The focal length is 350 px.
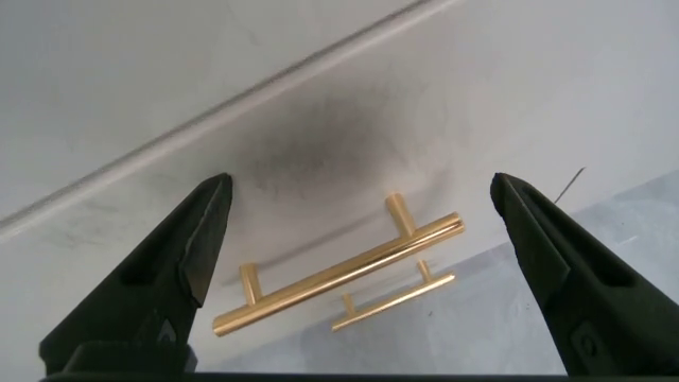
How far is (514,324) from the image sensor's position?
0.53 m

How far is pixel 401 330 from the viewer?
0.58m

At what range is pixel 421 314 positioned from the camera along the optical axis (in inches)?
22.81

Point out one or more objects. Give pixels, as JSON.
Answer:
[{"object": "bottom drawer handle", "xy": [395, 300]}]

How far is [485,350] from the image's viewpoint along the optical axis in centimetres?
53.2

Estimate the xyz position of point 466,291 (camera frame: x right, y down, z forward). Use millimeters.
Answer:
(211, 163, 569)

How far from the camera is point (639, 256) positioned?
0.51m

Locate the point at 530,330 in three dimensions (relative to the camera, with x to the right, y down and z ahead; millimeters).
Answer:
(293, 210, 522)

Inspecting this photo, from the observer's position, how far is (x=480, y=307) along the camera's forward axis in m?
0.56

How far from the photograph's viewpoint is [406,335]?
0.58 meters

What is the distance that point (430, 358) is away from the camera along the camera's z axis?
1.818 feet
